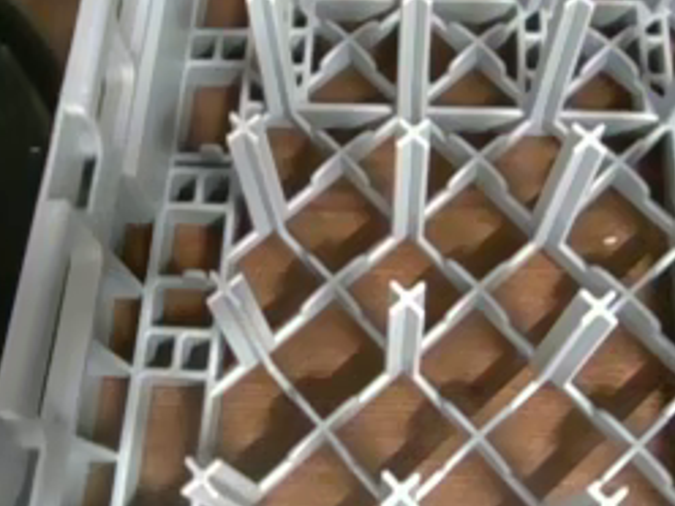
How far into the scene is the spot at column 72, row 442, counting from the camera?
Approximately 10.7 inches

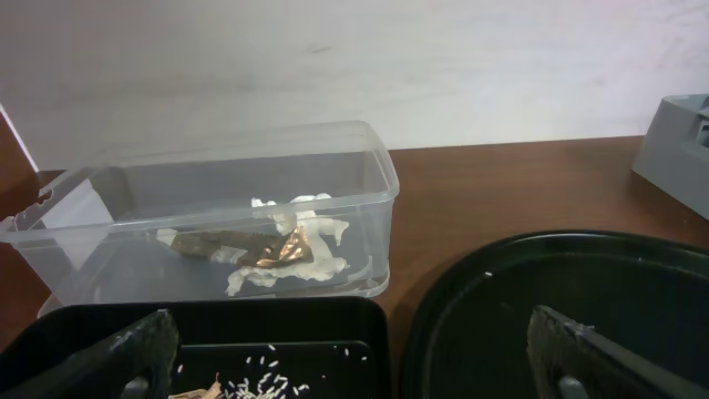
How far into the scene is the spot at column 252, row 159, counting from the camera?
Approximately 18.2 inches

